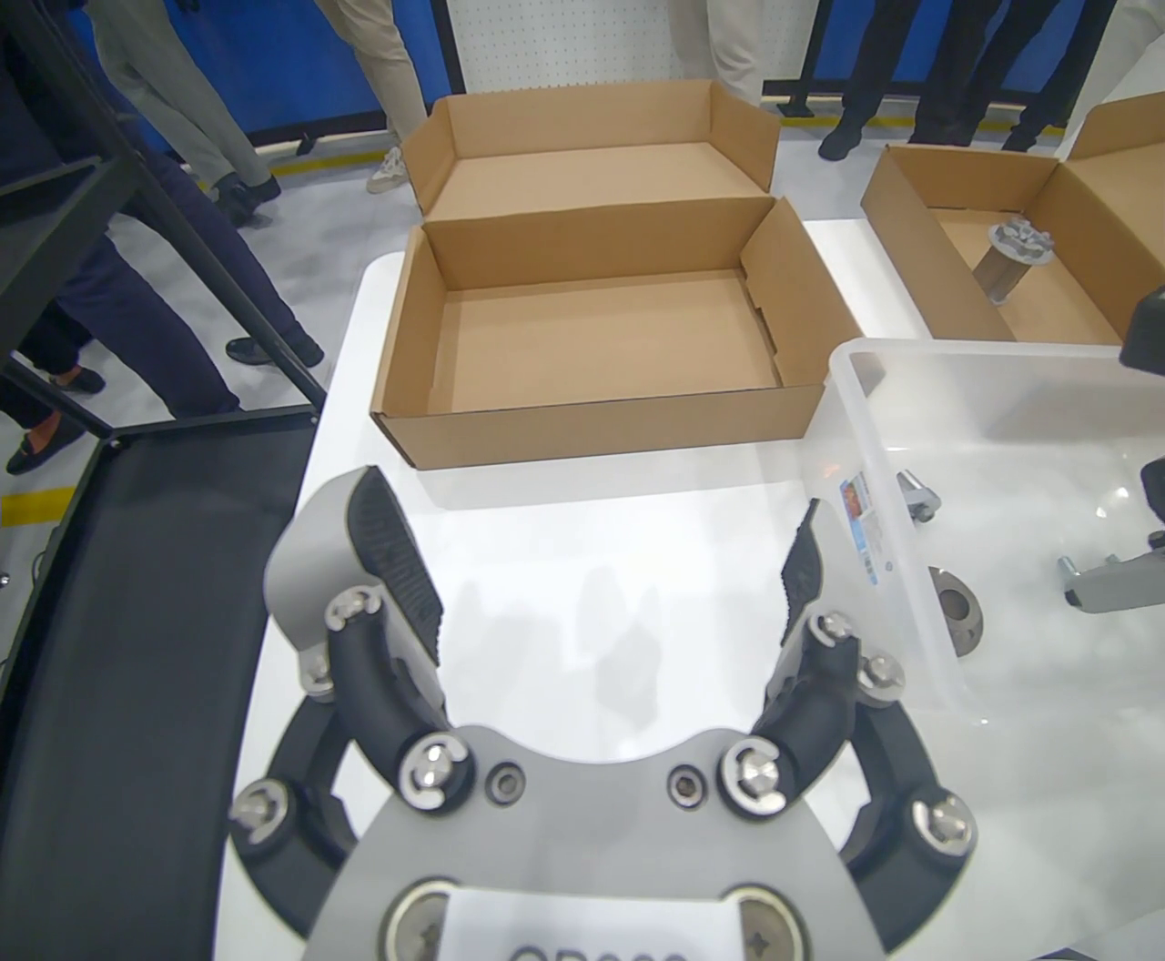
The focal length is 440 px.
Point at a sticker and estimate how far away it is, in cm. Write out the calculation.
Position in the image: (856, 495)
Endpoints: (851, 480), (878, 567)
Size in the image = √((878 − 851)² + (567 − 480)²) = 91 px
True size ≈ 4.9 cm
Depth = focal length × true size ÷ size in the image = 440 × 4.9 ÷ 91 = 23.7 cm
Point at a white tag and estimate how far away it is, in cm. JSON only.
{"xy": [487, 925], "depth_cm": 4.8}
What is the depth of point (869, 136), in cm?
165.5
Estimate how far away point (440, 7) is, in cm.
132.7
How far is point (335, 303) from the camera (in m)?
1.24
